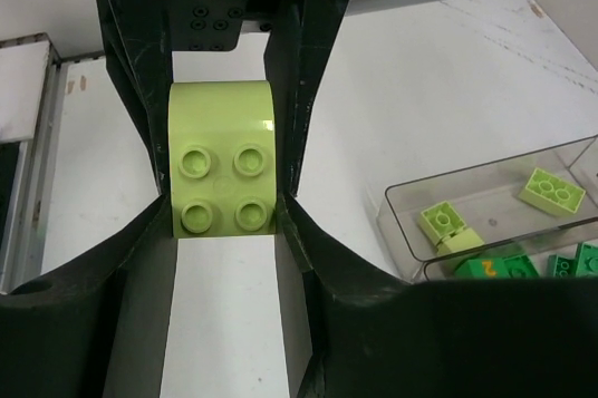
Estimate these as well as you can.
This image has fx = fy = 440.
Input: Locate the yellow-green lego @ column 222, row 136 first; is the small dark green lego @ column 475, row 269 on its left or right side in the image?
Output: right
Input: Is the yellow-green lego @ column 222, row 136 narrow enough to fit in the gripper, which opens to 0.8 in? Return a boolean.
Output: false
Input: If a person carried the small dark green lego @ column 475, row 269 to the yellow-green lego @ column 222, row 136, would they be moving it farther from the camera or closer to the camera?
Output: closer
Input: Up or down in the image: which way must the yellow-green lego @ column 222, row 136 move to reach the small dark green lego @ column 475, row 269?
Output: down
